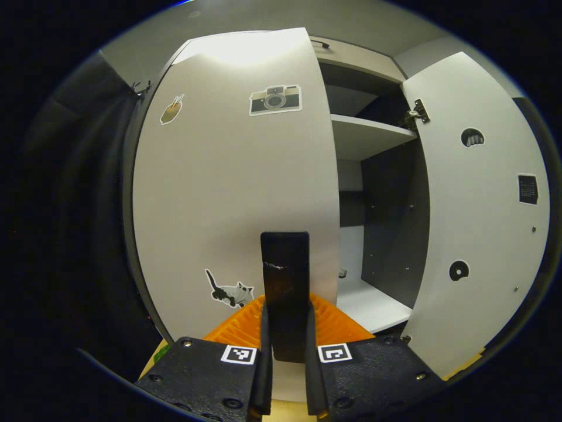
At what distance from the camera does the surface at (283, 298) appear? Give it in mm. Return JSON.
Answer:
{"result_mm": 103}
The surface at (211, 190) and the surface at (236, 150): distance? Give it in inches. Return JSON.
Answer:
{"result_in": 1.8}
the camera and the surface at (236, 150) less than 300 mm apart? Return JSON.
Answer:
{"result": true}
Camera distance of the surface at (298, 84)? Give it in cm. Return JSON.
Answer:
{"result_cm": 13.7}
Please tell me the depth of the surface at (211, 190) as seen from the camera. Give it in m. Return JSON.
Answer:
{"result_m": 0.155}
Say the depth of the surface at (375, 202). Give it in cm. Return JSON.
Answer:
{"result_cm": 47.0}
